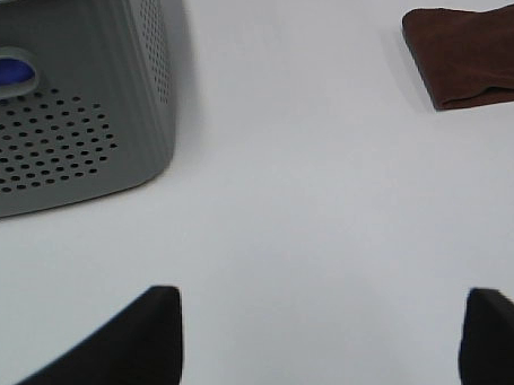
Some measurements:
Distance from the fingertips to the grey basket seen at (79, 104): 31.8cm.
